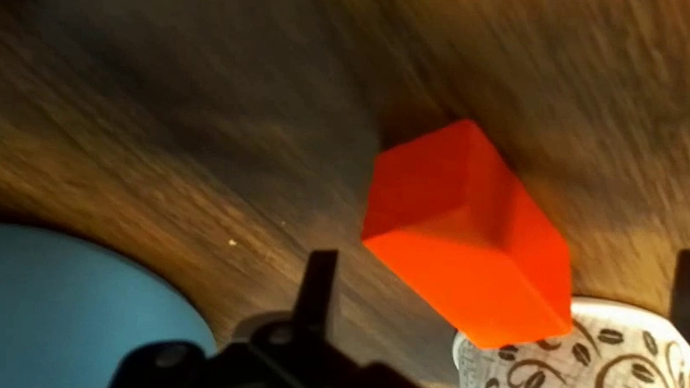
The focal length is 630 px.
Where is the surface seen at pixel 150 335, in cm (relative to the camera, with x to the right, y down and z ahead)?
(-6.1, 4.5, 20.4)

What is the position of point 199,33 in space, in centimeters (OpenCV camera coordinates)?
(-3.2, -3.5, 14.1)

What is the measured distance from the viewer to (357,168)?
16.6cm

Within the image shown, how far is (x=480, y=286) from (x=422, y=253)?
0.018 m

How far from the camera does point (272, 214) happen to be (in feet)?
0.611

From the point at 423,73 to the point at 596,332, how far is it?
10.4cm

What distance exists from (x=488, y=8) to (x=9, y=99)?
0.400 ft

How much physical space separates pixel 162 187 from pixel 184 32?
0.188 feet

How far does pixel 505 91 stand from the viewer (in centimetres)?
13.8

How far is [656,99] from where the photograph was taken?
0.133m

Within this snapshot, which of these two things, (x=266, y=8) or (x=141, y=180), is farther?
(x=141, y=180)

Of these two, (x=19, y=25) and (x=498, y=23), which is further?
(x=19, y=25)

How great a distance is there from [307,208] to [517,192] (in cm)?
6.0

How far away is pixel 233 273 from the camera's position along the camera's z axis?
21.5 cm

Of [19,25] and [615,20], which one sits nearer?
[615,20]

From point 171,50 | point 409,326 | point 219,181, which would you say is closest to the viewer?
point 171,50

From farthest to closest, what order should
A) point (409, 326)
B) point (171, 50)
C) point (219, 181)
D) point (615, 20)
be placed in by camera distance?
point (409, 326) > point (219, 181) > point (171, 50) > point (615, 20)

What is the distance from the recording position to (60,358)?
18.2cm

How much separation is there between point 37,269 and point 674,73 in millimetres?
182

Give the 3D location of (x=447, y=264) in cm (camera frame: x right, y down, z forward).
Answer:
(2.4, 1.6, 14.1)

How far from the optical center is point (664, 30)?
0.120 m

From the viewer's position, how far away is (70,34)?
147 mm

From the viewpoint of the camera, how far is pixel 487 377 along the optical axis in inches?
7.74
